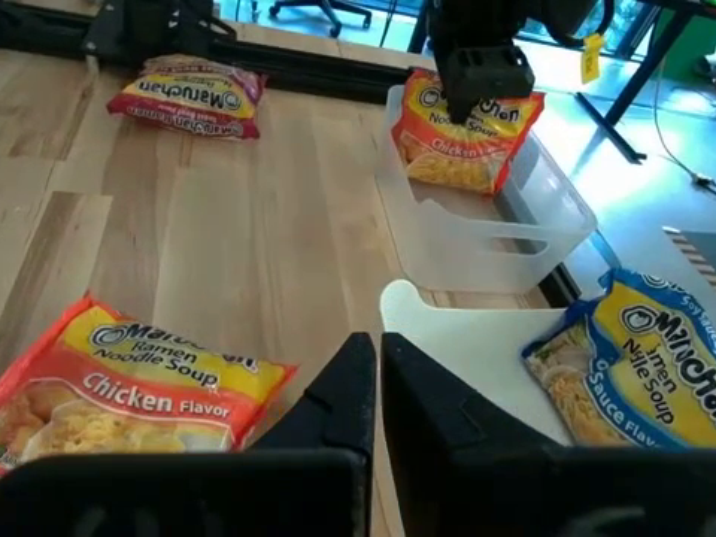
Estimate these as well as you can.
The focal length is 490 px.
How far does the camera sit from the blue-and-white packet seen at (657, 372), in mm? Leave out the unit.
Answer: 276
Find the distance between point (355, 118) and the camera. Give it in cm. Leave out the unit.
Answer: 56.7
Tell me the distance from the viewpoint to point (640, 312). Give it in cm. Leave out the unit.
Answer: 28.9
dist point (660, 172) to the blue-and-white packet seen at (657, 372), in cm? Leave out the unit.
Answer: 296.1
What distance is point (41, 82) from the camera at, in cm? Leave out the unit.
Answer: 45.7
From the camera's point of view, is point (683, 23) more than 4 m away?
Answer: no
